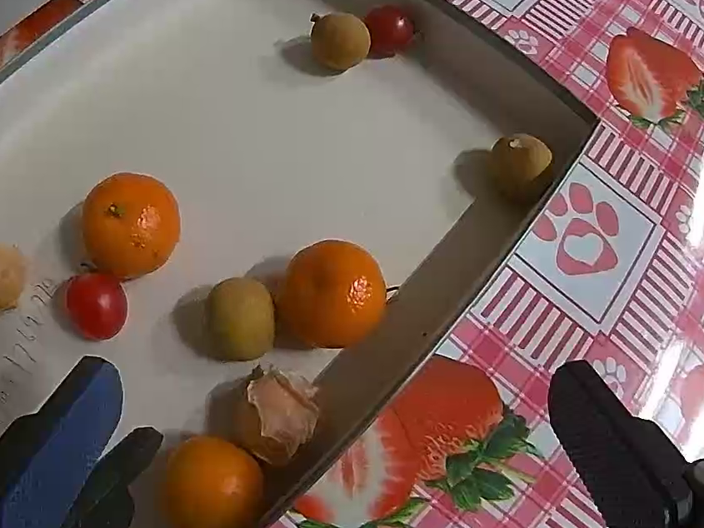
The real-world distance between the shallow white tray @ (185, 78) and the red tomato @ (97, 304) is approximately 12 cm.
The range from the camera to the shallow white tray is 23 cm.
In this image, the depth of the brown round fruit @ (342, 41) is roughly 22 cm.
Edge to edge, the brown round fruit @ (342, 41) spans 3 cm.
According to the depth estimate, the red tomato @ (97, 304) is 16 cm from the camera.
